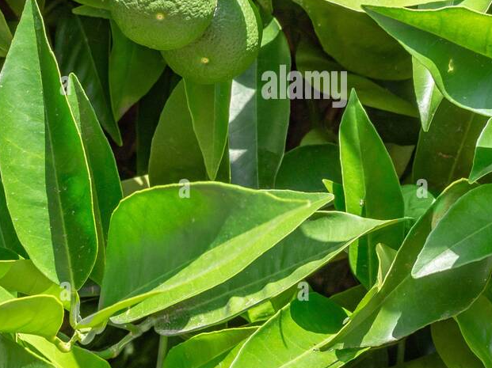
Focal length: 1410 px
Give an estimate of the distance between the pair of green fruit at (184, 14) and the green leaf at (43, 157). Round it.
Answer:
0.07 m.
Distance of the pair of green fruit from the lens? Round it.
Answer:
0.48 m.
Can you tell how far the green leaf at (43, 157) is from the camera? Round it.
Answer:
0.49 m.
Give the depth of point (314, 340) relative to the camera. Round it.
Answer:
0.52 m.
